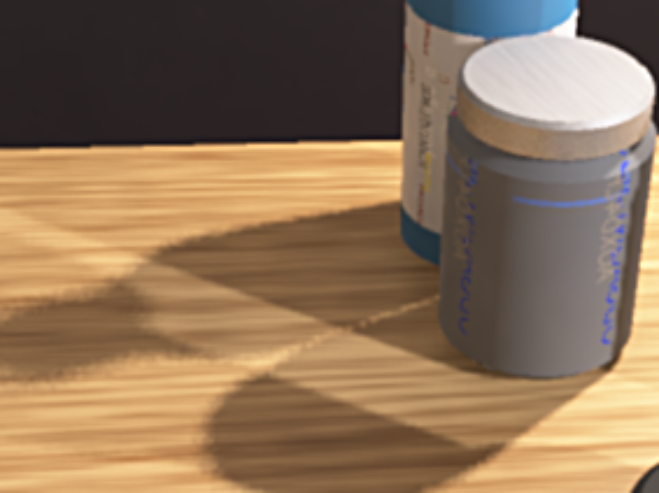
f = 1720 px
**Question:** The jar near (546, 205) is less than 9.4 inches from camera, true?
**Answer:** No

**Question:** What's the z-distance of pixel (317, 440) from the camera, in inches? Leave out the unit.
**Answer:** 22.8

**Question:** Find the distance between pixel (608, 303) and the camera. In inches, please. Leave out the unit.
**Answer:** 23.2

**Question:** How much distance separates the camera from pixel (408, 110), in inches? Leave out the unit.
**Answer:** 25.6

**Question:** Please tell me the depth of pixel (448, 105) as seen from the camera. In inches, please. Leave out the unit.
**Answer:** 24.8

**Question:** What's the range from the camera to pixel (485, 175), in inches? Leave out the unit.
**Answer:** 22.3

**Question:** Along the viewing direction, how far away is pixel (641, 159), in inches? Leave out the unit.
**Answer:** 22.3

